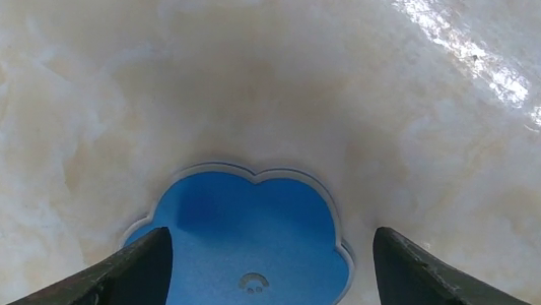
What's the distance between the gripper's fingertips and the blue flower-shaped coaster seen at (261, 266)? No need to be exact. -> The gap from the gripper tips to the blue flower-shaped coaster seen at (261, 266) is around 2 cm.
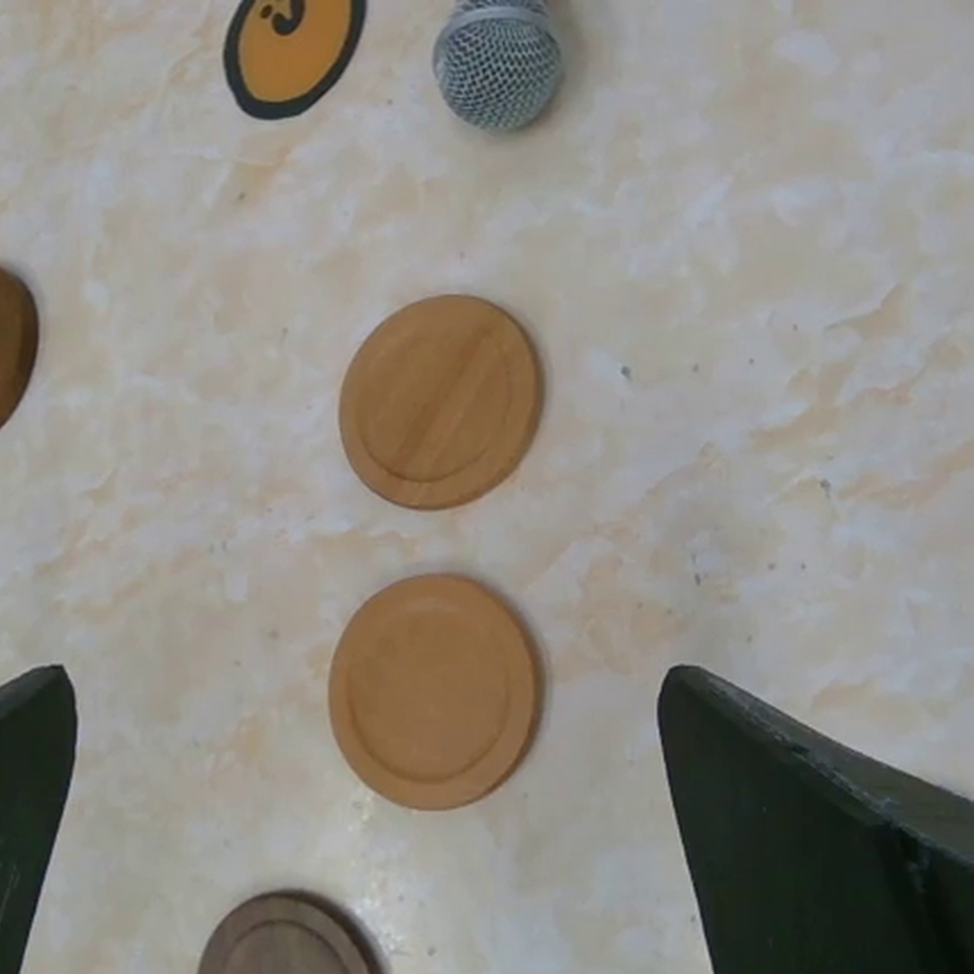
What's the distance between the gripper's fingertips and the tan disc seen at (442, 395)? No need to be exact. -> The gap from the gripper tips to the tan disc seen at (442, 395) is around 27 cm.
